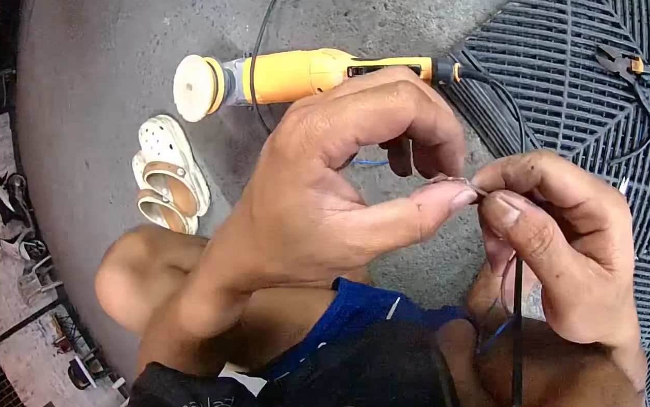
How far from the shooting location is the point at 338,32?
425mm

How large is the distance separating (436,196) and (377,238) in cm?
2.8

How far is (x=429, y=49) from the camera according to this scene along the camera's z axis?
1.223ft

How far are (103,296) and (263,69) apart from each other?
0.358 m

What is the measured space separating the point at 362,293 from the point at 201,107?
346 millimetres

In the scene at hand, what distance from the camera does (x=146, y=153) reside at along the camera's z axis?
0.669m

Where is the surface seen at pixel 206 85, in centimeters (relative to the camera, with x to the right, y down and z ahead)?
(-17.0, -16.4, 40.5)

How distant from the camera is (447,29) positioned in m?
0.348

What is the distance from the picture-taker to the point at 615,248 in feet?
0.286

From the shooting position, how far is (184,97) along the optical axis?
17.04 inches

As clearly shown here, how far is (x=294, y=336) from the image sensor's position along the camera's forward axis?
0.359m

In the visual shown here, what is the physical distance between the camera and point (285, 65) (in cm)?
40.4

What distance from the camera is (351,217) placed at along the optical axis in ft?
0.402

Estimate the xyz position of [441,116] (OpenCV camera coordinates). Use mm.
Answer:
(41, -30, 104)

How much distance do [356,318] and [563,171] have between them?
1.059 feet

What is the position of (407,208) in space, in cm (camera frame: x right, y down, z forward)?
(3.2, 0.2, 11.9)

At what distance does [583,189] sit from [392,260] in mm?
446

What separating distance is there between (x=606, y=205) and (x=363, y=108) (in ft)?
0.348
